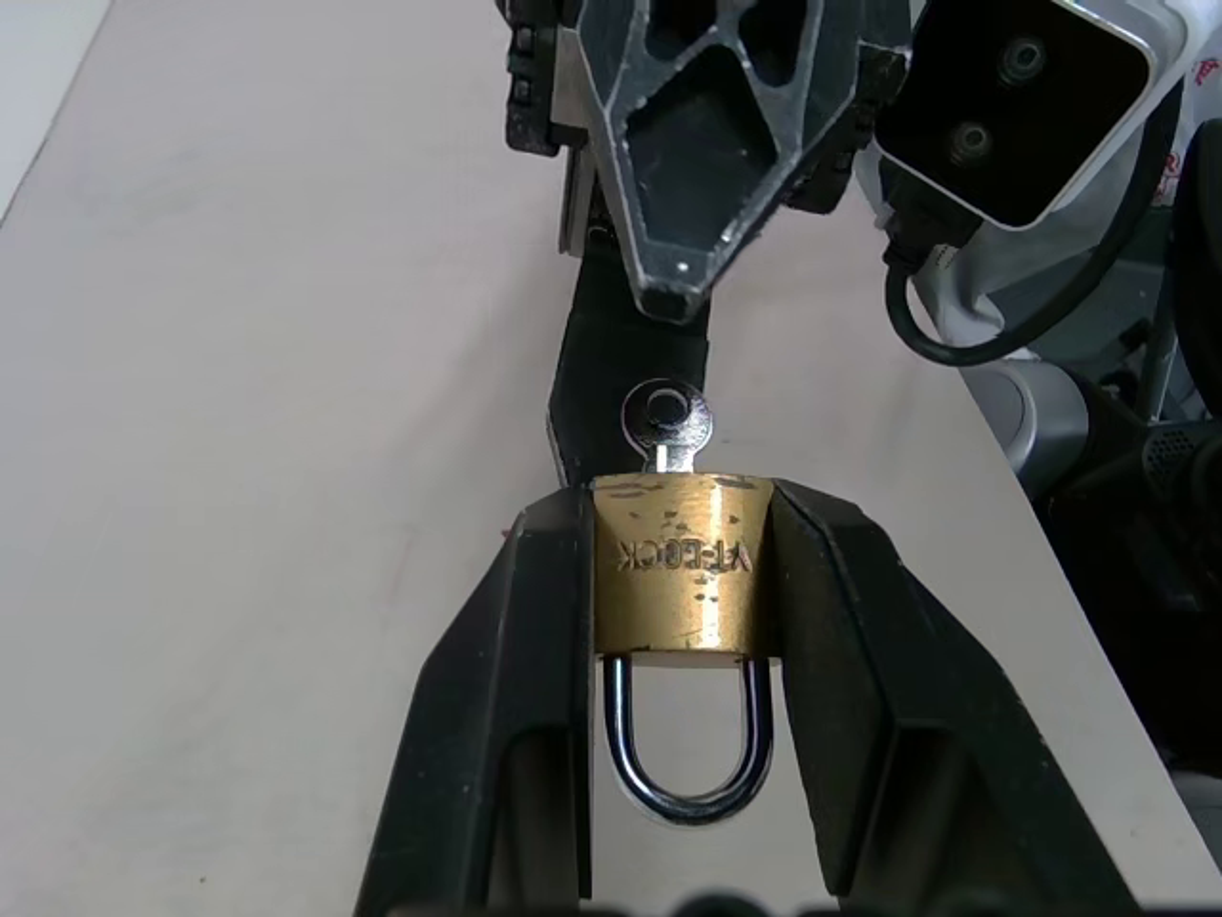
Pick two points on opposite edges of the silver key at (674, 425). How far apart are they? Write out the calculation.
Physical span ≈ 1.4 cm
Edges: (621, 425), (713, 425)
Span in the image = 713 − 621 = 92 px
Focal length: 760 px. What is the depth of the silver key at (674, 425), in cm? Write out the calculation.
Depth = focal length × physical span / span in the image = 760 × 1.4 / 92 = 11.6 cm
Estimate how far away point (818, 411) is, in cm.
26.2
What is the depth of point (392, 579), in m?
0.221
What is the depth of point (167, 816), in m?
0.182
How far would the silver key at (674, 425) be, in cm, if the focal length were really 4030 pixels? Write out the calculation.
Depth = focal length × physical span / span in the image = 4030 × 1.4 / 92 = 61.3 cm
